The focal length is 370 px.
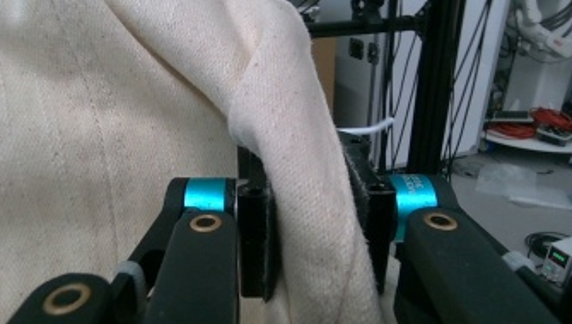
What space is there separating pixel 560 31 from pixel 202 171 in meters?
2.847

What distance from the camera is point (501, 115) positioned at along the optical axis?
2609 mm

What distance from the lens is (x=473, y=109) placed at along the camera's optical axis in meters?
2.275

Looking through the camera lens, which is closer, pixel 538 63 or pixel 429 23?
pixel 429 23

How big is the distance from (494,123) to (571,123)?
1.327ft

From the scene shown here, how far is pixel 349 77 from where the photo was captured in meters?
2.290

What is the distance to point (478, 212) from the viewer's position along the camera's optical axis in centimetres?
203.0

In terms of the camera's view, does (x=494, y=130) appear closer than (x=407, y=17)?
No

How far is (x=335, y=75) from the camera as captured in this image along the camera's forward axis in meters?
2.422

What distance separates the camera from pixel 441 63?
1.177m

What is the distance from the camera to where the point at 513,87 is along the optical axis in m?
2.672

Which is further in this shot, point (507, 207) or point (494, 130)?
point (494, 130)

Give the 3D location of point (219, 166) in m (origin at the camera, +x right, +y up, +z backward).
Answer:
(-0.030, -0.002, -0.166)

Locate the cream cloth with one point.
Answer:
(69,116)

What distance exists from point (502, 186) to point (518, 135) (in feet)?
1.615

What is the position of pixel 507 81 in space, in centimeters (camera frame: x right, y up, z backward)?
(155.5, 57.4, -268.8)

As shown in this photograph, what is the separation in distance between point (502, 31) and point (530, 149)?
0.768 metres

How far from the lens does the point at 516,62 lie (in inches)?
102.77
